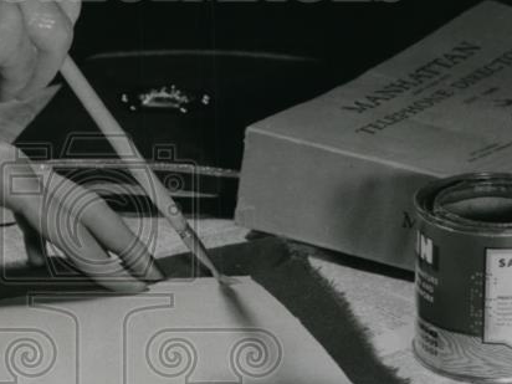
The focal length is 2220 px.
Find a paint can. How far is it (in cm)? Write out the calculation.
Location: (495, 274)
Opposite edges: (482, 380), (505, 174)
Size in the image = sqrt((505 - 482)^2 + (380 - 174)^2) = 207 px
True size ≈ 10.3 cm
Distance = focal length * true size / size in the image = 2220 * 10.3 / 207 = 110.5 cm
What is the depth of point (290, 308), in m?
1.157
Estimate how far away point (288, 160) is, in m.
1.194
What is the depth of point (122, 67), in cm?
117.7
